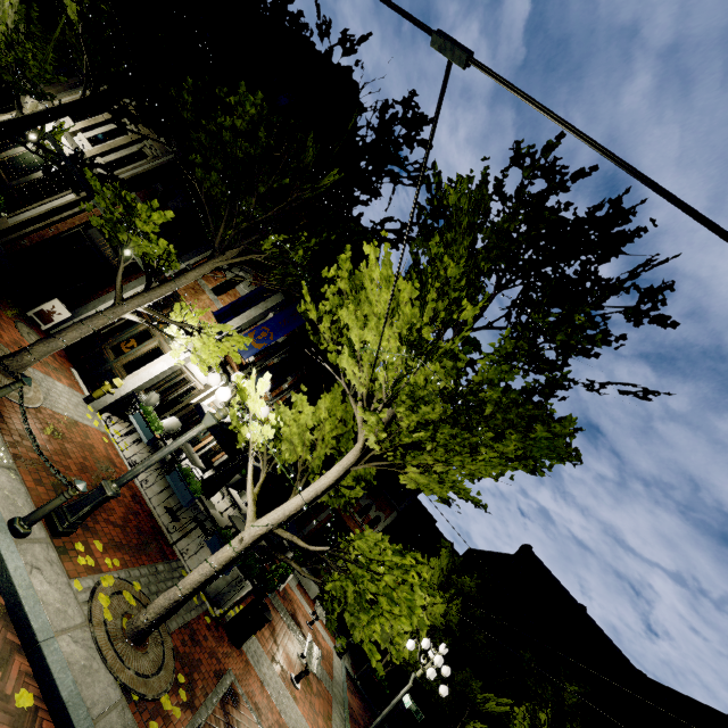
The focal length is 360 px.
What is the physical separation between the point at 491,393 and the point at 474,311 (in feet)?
4.67

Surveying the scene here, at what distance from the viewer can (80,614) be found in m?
4.68

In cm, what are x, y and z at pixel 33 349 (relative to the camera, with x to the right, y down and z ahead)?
(-632, -27, 696)

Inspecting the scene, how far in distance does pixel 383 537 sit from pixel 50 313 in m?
11.0

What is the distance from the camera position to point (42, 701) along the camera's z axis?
3.72m

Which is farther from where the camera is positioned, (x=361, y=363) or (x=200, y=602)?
(x=200, y=602)

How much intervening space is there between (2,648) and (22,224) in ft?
42.9

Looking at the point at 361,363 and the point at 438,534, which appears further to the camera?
the point at 438,534

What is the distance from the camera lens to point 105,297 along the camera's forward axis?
11.0 meters

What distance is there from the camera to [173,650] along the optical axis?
5.93 m

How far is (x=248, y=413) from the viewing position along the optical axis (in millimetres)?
6164

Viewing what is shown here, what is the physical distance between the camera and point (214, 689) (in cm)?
626

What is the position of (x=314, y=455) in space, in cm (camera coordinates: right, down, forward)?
(-89, 164, 654)

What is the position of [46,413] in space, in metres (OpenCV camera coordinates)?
(-6.38, 0.99, 7.31)

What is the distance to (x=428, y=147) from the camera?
2.32 meters

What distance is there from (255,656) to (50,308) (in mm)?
10556

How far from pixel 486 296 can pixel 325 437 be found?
3.90m

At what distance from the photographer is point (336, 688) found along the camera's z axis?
1300cm

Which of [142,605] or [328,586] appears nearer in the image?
[328,586]

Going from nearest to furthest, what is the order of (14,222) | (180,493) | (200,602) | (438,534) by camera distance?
(200,602) < (180,493) < (14,222) < (438,534)

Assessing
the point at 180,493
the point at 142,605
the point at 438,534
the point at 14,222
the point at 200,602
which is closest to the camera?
the point at 142,605

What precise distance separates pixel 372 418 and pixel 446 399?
1.31 meters

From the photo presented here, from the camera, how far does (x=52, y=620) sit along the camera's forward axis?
4254 millimetres
